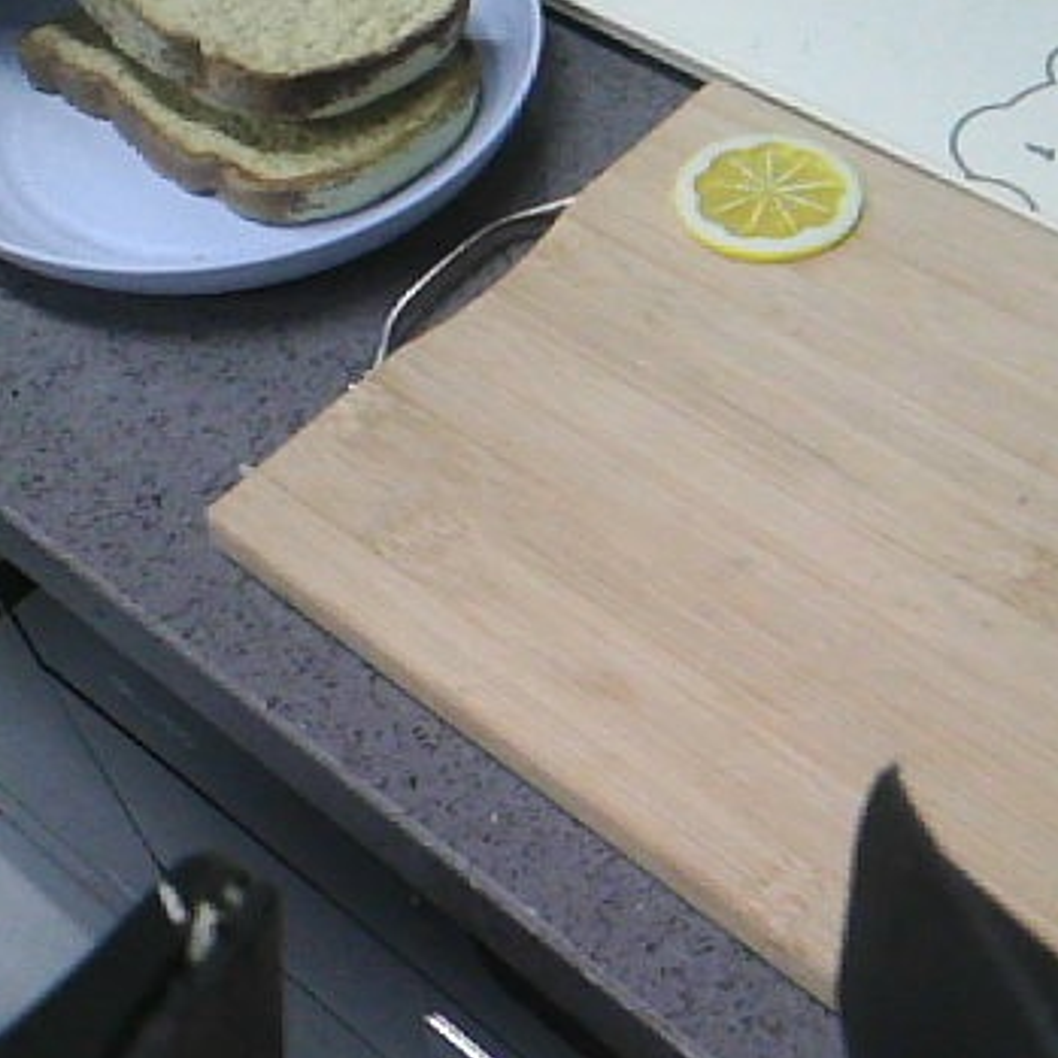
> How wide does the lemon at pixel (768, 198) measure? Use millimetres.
About 57 mm.
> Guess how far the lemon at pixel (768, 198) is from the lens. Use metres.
About 0.467 m.
